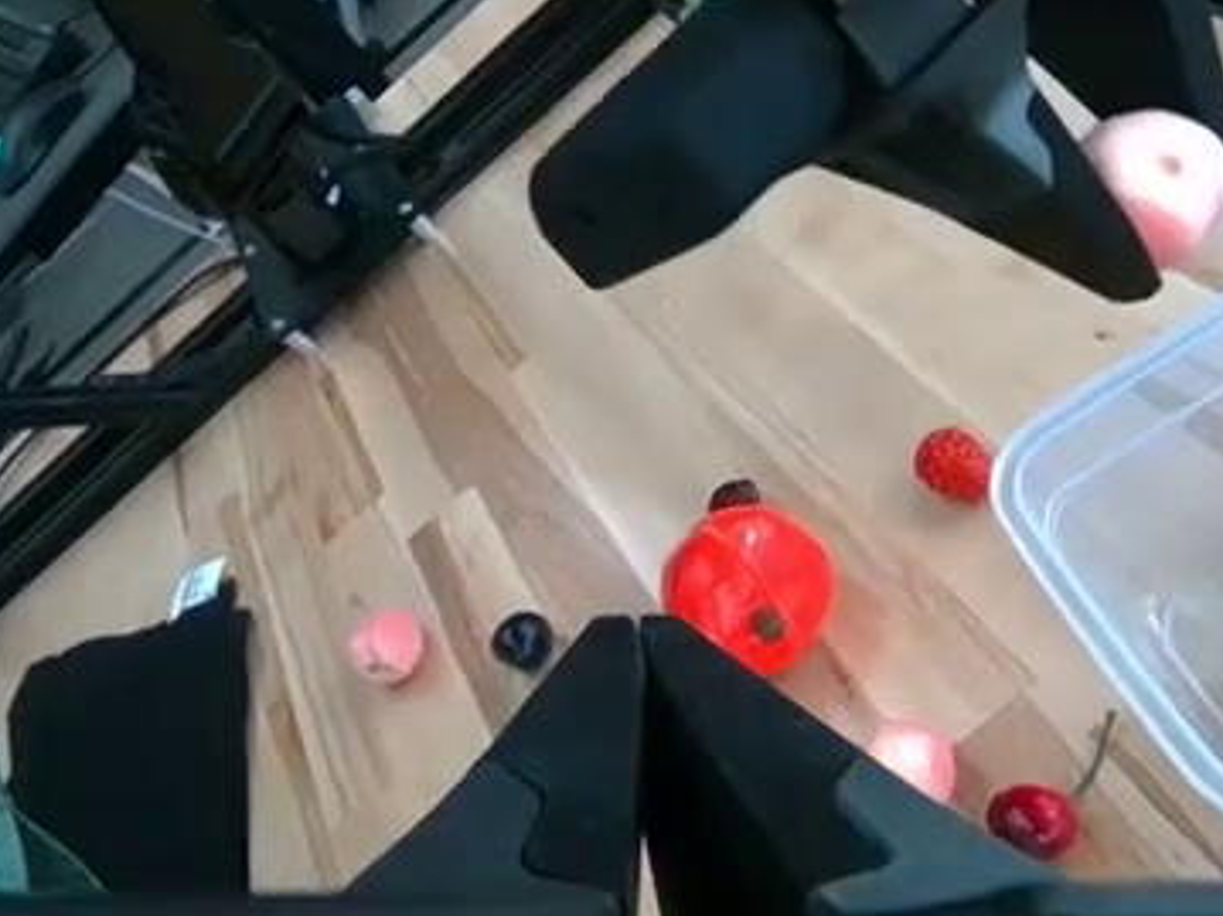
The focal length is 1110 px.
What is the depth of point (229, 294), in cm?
77.2
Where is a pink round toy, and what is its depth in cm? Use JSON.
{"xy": [1159, 158], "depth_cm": 21.3}
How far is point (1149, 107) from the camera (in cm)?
22.1
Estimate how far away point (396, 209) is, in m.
0.69
